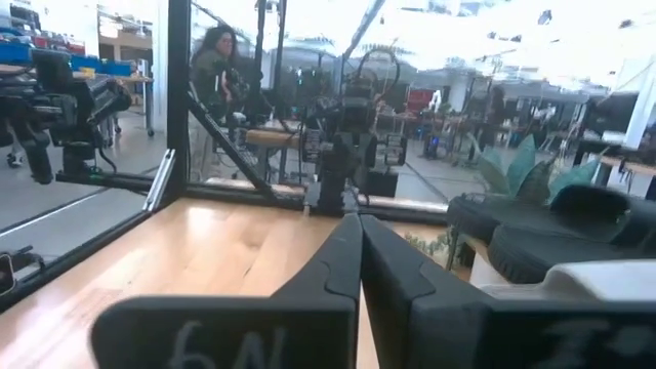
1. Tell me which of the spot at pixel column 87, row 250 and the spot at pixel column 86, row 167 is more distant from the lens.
The spot at pixel column 86, row 167
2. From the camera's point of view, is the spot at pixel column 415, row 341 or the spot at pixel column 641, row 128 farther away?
The spot at pixel column 641, row 128
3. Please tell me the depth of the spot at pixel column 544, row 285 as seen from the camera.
Approximately 19 centimetres
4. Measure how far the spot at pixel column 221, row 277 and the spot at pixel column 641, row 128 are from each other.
Approximately 386 centimetres
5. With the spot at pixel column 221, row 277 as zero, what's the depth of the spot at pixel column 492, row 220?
Approximately -18 centimetres
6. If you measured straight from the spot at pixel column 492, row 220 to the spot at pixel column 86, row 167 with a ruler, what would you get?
Approximately 86 centimetres
